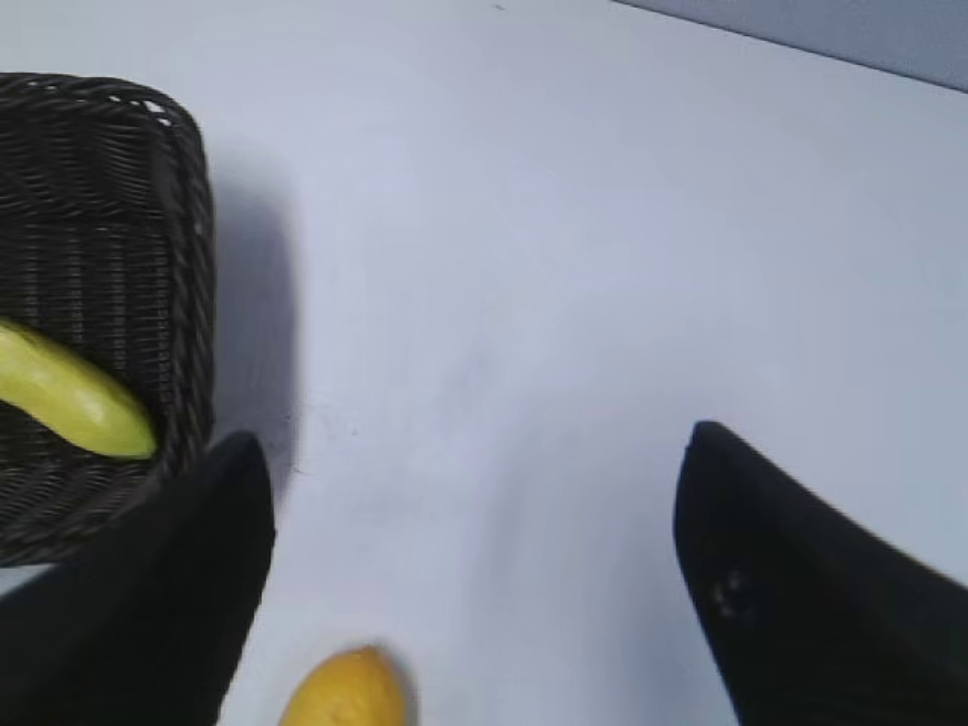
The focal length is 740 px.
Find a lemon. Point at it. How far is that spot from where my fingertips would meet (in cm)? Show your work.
Where the fingertips would meet: at (480, 491), depth ≈ 12.1 cm
Lemon: at (354, 688), depth ≈ 34.5 cm
Forward = object depth − fingertip depth = 34.5 − 12.1 = 22.4 cm
Right of the fingertips ≈ -6.0 cm
Down from the fingertips ≈ 13.8 cm
Distance = √(forward² + right² + down²) = √(22.4² + (-6.0)² + 13.8²) = 27.0 cm
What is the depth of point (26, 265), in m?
0.378
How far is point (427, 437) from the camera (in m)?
0.396
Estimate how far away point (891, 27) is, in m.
0.415
